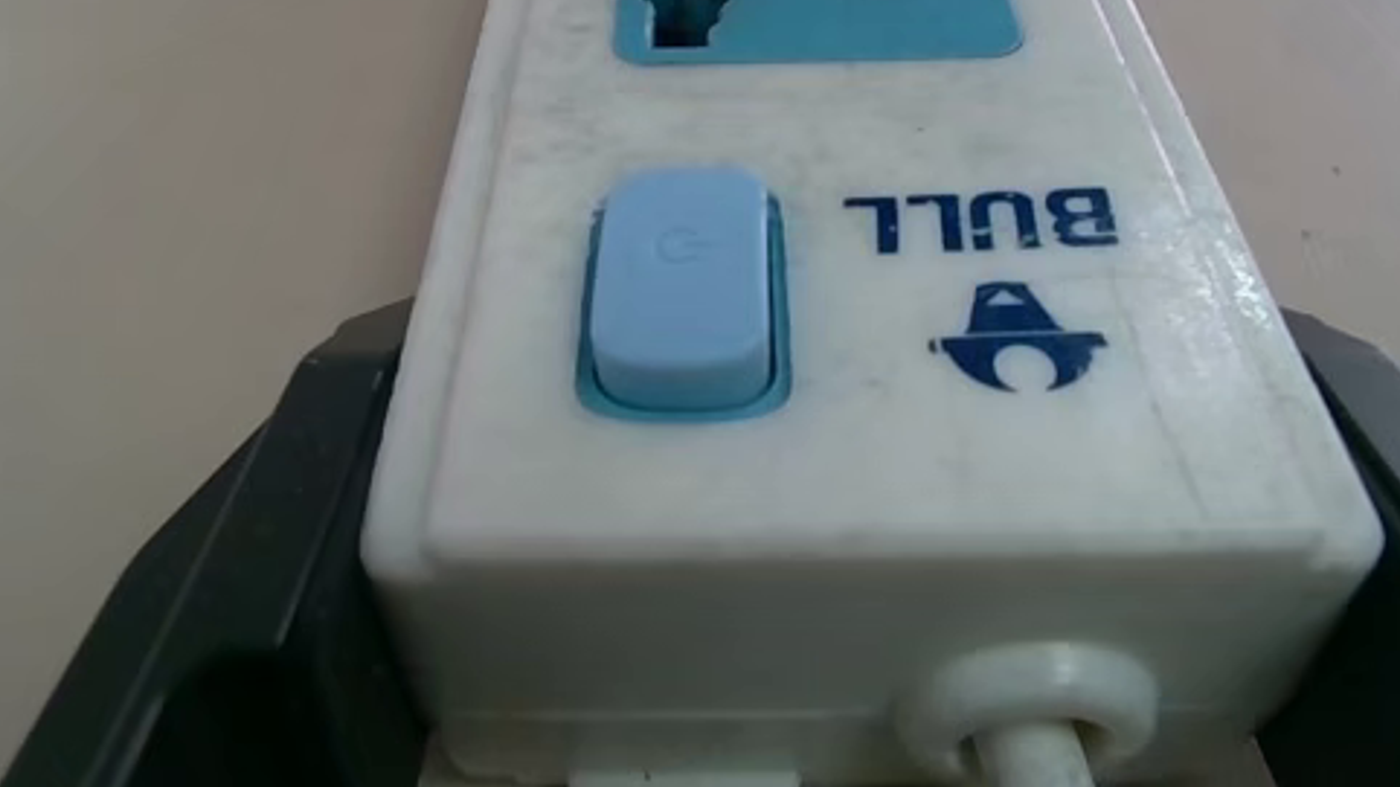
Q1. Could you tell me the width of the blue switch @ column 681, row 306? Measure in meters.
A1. 0.011 meters

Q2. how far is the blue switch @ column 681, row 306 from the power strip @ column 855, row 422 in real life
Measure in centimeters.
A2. 1.2 centimeters

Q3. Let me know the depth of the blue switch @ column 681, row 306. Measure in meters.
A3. 0.070 meters

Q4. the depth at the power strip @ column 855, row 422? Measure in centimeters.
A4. 6.7 centimeters

